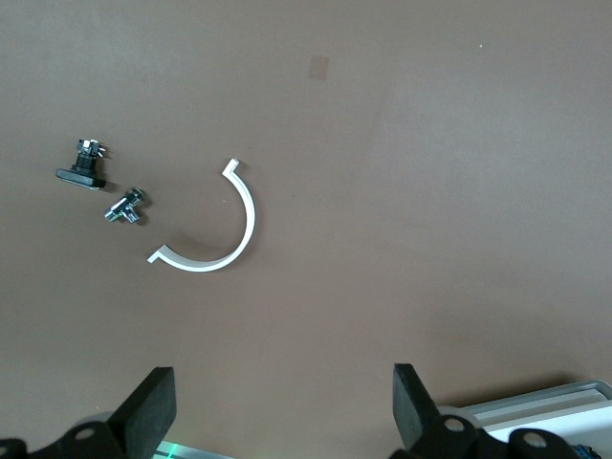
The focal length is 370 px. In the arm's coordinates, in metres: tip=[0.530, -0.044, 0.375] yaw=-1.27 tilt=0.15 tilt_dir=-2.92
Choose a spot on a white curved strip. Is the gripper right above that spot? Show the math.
White curved strip: pixel (237, 249)
Where the gripper would land: (304, 214)
Offset right in the picture: about -0.099 m
Offset up in the picture: about -0.049 m
Picture right, in the arm's axes = (cos(yaw), sin(yaw)) = (cos(-1.27), sin(-1.27)) = (0.296, -0.955)
Picture up, in the arm's axes = (-sin(yaw), cos(yaw)) = (0.955, 0.296)
Move = offset right * picture right + offset up * picture up = -0.099 * (0.296, -0.955) + (-0.049) * (0.955, 0.296) = (-0.076, 0.080) m
Goal = tip + move = (0.530, -0.044) + (-0.076, 0.080) = (0.454, 0.036) m
Length of the move = sqrt((-0.076)^2 + 0.080^2) = 0.110 m
Lined up (within 0.02 m)? 0.110 >= 0.02, so no
